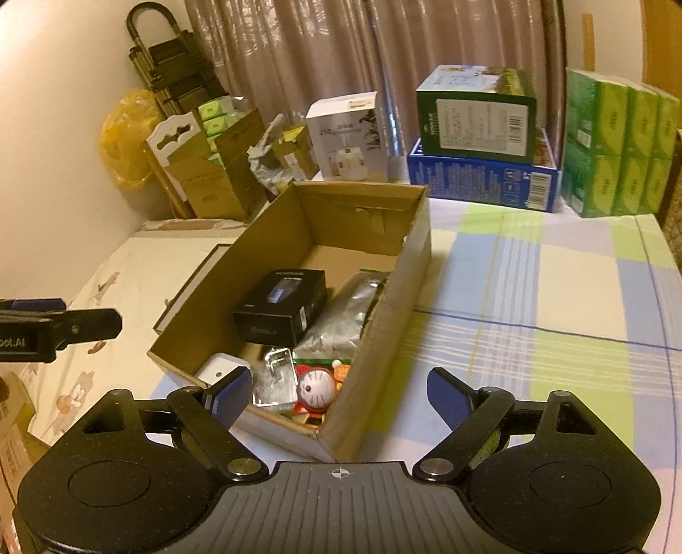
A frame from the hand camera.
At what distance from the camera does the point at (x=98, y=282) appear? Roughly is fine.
About 1.24 m.

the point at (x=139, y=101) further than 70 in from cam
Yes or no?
No.

